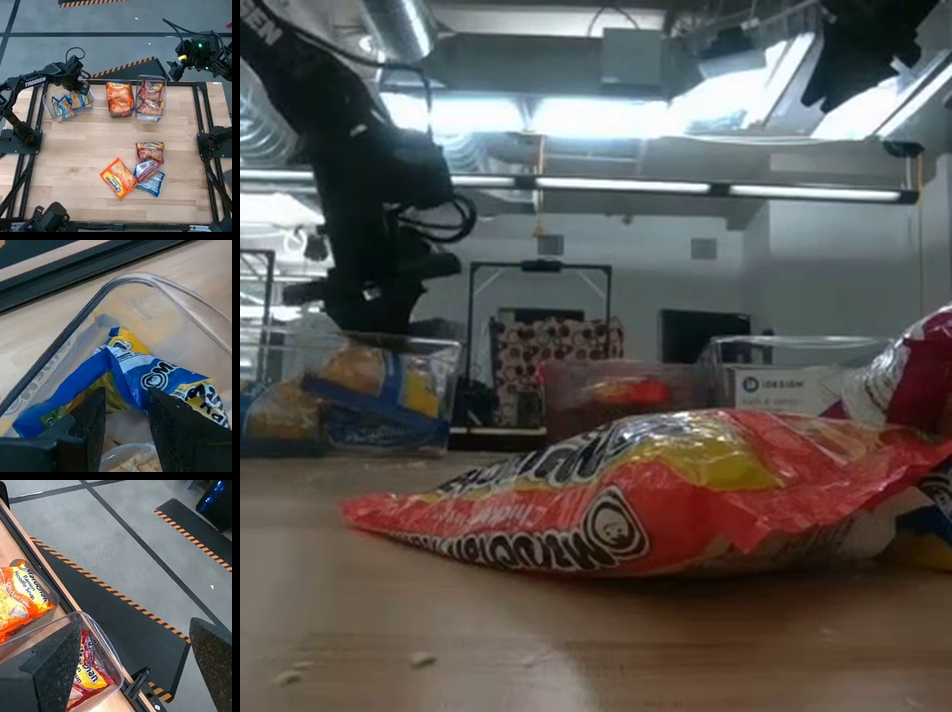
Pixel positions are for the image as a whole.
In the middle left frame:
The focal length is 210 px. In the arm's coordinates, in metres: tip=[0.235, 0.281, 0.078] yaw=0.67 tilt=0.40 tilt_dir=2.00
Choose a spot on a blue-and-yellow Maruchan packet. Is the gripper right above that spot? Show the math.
Blue-and-yellow Maruchan packet: at (156, 378)
Where the gripper would land: (125, 394)
Offset right in the image: about 0.017 m
Offset up in the image: about 0.008 m
Image right, in the arm's axes = (cos(yaw), sin(yaw)) = (cos(0.67), sin(0.67)) = (0.784, 0.621)
Image up, in the arm's axes = (-sin(yaw), cos(yaw)) = (-0.621, 0.784)
Move = offset right * image right + offset up * image up = 0.017 * (0.784, 0.621) + 0.008 * (-0.621, 0.784) = (0.008, 0.017) m
Goal = tip + move = (0.235, 0.281) + (0.008, 0.017) = (0.243, 0.298) m
Length of the move = sqrt(0.008^2 + 0.017^2) = 0.019 m
Lined up (within 0.02 m)? 0.019 < 0.02, so yes
